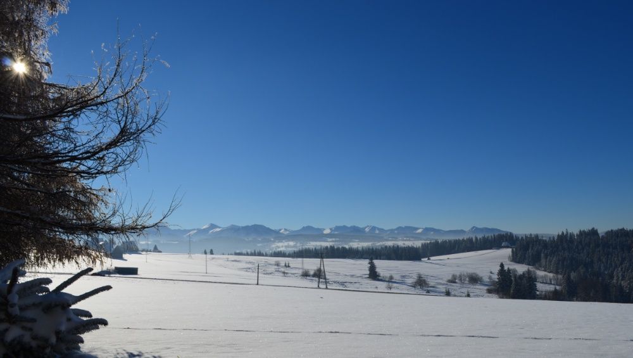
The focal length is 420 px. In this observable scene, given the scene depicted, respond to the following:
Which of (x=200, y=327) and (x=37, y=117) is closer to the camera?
(x=37, y=117)

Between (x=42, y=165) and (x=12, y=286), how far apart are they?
140 centimetres

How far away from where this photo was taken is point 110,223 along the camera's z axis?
573cm

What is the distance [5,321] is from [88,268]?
1.01 meters

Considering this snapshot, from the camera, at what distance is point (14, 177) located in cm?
514

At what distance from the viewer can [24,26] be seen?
7105mm

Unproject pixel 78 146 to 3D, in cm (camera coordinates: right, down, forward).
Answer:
(-282, -38, 495)

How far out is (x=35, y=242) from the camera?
6.19m

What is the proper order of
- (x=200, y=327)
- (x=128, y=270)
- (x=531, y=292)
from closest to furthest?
1. (x=200, y=327)
2. (x=128, y=270)
3. (x=531, y=292)

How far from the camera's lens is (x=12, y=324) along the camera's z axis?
4.34 metres

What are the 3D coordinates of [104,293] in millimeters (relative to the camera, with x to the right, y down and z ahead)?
(-8568, 4611, 16953)

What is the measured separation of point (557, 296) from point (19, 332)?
84240mm

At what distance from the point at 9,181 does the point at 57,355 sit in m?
2.53

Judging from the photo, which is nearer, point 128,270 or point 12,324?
point 12,324

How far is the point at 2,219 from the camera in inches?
194

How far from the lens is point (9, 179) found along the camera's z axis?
5.75 metres

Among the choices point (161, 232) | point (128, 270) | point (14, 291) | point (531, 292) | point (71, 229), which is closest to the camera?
point (14, 291)

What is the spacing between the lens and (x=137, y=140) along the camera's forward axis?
5379mm

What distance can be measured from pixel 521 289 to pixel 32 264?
70146mm

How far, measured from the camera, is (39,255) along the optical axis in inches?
266

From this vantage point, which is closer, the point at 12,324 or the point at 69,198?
the point at 12,324

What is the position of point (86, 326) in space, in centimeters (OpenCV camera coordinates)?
(-271, 174, 493)

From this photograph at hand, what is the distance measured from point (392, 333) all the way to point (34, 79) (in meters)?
8.08
